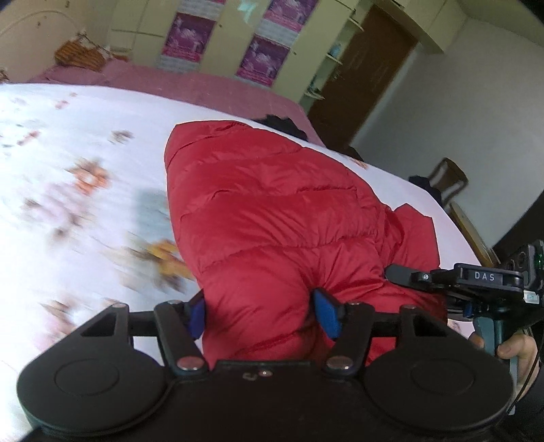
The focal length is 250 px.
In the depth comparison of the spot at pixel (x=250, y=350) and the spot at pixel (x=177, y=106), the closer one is the spot at pixel (x=250, y=350).
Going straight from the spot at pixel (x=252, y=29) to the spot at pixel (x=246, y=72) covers 448 mm.
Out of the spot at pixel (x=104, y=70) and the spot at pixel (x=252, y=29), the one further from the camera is the spot at pixel (x=252, y=29).
